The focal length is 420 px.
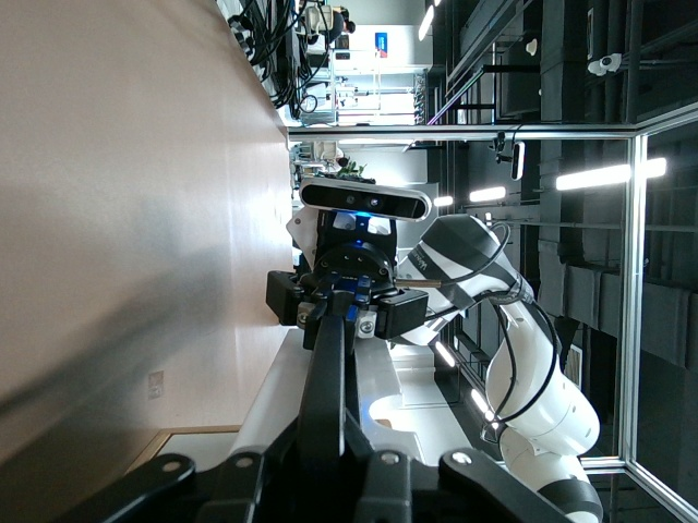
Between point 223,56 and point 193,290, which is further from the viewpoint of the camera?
point 223,56

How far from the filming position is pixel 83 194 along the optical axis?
0.921 feet

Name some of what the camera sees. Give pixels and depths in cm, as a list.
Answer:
- handle (327,371): 15.5 cm

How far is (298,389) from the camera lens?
19.9 cm

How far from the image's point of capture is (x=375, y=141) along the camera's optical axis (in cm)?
136.8

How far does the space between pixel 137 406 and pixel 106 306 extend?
0.10 m

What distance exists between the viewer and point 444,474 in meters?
0.11

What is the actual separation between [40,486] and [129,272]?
0.517ft

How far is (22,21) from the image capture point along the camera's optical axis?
0.760 feet

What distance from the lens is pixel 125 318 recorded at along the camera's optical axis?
1.093ft

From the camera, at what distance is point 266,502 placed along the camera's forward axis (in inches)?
3.61

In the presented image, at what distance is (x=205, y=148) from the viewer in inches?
21.27

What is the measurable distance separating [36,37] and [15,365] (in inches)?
7.30

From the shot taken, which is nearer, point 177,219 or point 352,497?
point 352,497

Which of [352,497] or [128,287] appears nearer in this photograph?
[352,497]

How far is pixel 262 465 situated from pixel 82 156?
0.873ft

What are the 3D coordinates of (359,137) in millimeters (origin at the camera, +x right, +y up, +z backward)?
(22, 413, -1358)

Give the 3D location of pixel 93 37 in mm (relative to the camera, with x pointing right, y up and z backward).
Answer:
(-184, 162, -297)
